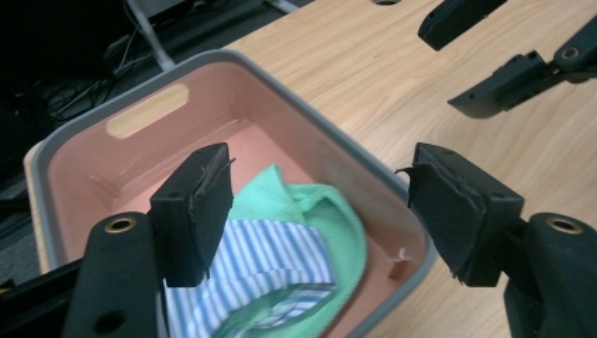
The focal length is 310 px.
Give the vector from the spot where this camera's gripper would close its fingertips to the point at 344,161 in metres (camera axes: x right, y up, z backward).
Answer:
(0.023, 0.008, -0.108)

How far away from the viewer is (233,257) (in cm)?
23.6

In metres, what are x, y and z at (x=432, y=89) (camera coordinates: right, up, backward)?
(0.153, 0.091, -0.347)

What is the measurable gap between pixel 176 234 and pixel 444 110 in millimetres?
324

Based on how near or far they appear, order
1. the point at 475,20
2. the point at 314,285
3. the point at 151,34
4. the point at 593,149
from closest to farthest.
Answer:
the point at 475,20
the point at 314,285
the point at 593,149
the point at 151,34

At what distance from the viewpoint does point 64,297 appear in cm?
6.1

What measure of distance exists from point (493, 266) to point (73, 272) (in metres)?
0.095

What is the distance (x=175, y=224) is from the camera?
0.237 ft

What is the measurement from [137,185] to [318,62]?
0.268 metres

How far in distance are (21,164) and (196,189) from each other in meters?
1.663

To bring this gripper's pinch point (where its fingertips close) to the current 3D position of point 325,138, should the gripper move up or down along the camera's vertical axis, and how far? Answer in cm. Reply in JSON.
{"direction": "up", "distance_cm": 2.4}

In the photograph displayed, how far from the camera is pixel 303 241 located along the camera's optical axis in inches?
9.38

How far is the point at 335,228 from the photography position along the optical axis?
253 mm

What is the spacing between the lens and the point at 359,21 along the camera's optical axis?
17.76 inches

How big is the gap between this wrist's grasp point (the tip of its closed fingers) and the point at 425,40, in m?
0.125

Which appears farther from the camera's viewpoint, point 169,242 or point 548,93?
point 548,93

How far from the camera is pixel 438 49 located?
0.614ft

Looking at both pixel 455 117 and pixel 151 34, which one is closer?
pixel 455 117

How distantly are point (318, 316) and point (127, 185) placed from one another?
23.7 centimetres

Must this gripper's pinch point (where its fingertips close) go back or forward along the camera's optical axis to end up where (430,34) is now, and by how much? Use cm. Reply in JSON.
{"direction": "forward", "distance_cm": 6.6}

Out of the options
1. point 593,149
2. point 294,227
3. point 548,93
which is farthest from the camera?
point 548,93

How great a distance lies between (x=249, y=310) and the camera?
0.205m

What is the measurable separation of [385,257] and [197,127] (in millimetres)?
231

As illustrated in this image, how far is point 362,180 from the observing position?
0.213 metres

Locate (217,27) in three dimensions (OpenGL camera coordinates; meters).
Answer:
(-0.490, 0.856, -1.837)

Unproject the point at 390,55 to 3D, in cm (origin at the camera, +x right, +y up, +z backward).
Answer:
(11.9, 14.7, -39.4)

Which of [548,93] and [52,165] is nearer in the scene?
[52,165]
